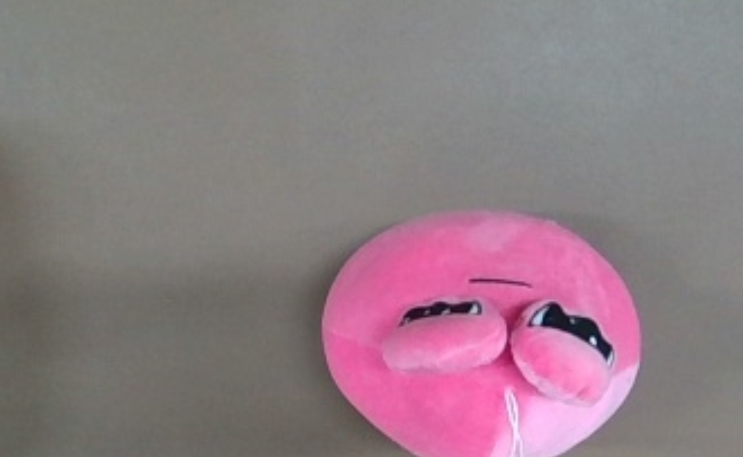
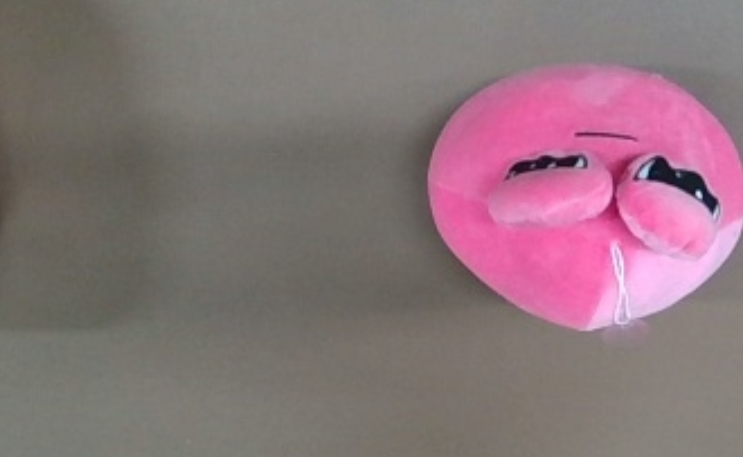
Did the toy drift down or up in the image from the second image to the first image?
down

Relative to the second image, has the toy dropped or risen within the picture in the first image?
dropped

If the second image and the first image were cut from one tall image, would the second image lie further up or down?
down

